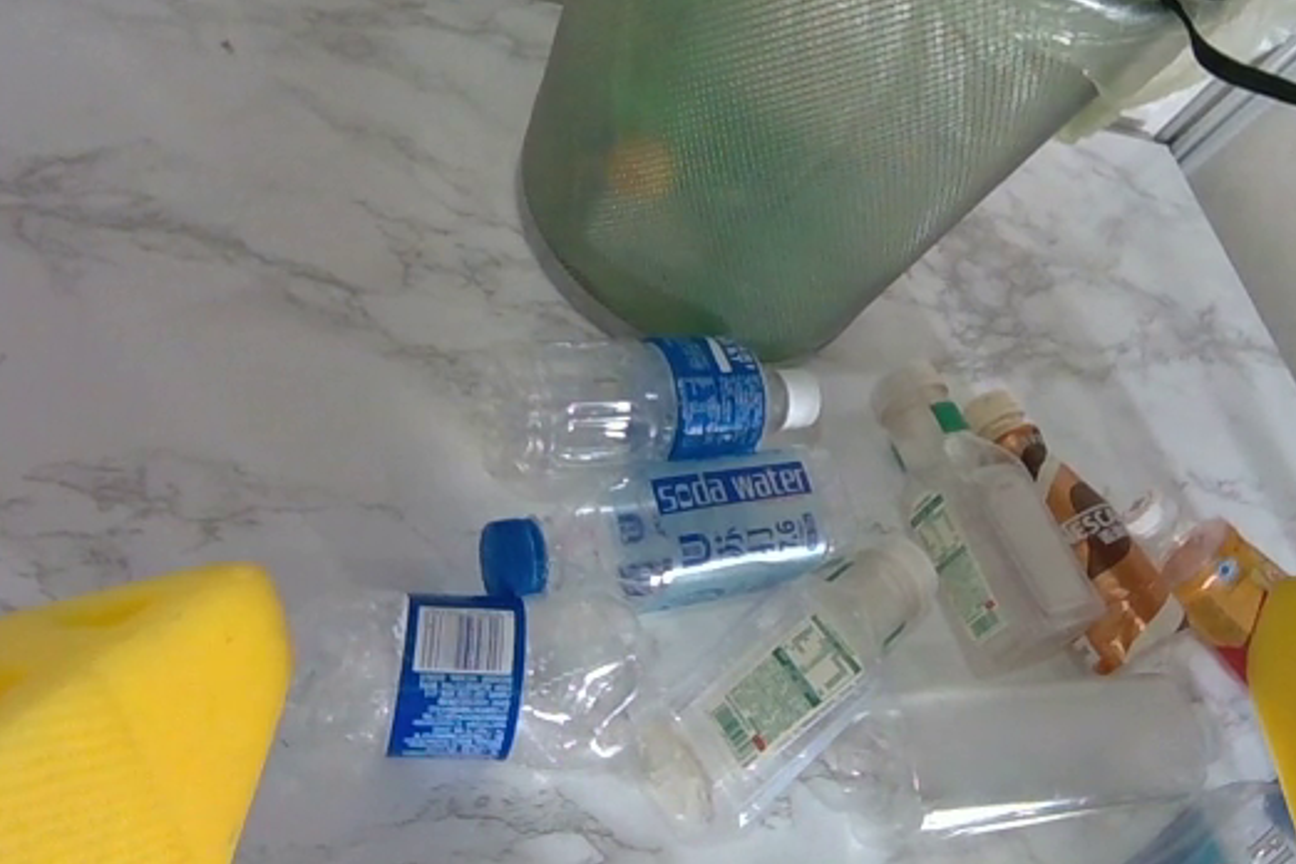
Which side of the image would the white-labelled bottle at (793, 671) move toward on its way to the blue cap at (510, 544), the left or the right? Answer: left
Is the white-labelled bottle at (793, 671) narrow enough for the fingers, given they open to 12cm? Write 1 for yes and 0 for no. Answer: 1
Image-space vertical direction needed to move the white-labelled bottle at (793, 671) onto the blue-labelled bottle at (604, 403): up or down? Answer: up
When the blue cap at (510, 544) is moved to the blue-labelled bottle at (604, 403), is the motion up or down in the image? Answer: up
